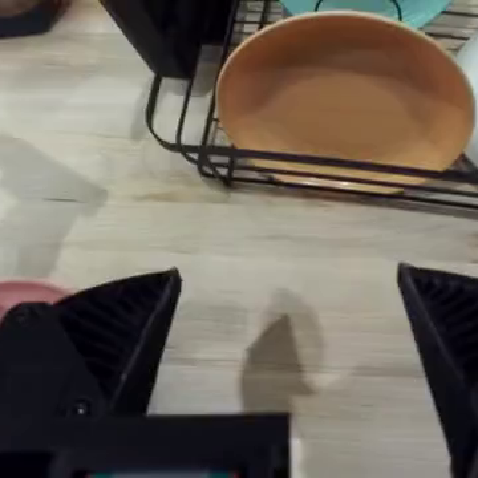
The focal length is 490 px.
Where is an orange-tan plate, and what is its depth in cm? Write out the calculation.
Location: (343, 86)
Edge pixels: (221, 71), (473, 100)
Span in pixels = sqrt((473 - 221)^2 + (100 - 71)^2) = 254 px
Actual span: about 16.2 cm
Depth = focal length * actual span / span in pixels = 490 * 16.2 / 254 = 31.3 cm
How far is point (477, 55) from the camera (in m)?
0.40
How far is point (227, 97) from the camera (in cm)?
34.1
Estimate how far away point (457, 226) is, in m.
0.41
